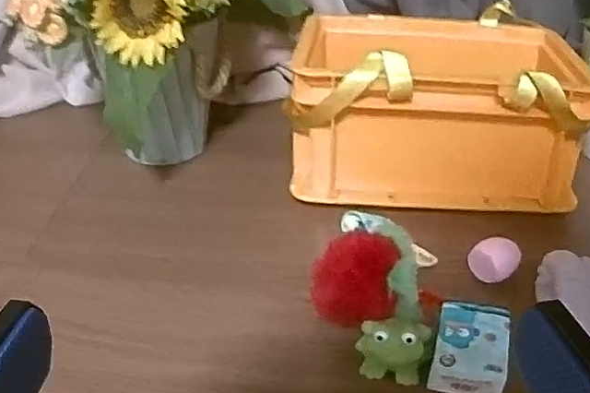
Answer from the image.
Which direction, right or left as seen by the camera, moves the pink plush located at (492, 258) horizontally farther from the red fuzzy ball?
Right.
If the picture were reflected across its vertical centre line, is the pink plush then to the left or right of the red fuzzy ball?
Left.
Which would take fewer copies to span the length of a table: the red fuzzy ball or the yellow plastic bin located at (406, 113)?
The yellow plastic bin.
